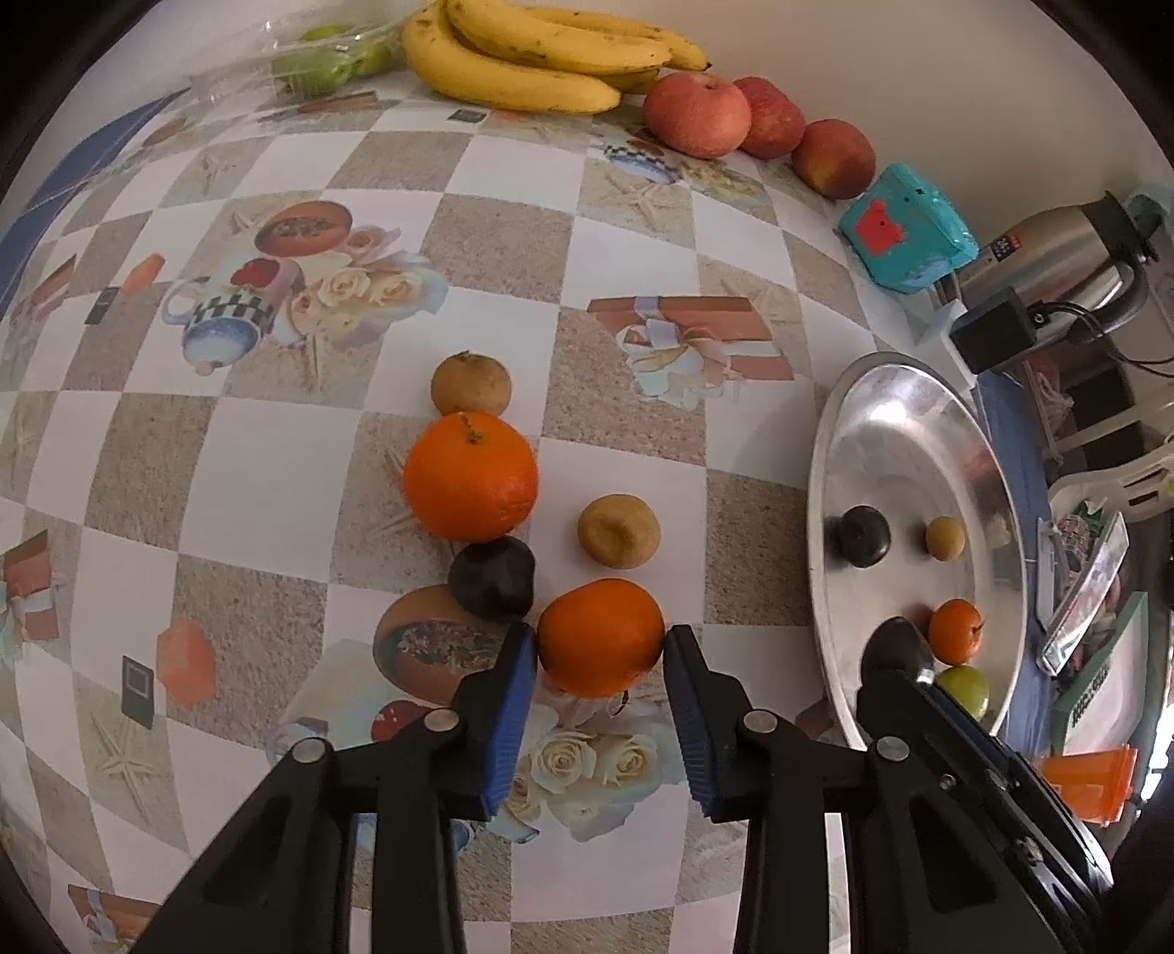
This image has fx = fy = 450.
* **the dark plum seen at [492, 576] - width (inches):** 1
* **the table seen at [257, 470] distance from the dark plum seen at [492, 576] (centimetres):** 10
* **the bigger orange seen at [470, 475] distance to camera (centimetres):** 12
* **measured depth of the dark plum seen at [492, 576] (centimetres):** 13
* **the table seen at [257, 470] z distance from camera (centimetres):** 13
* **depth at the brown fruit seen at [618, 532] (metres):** 0.14
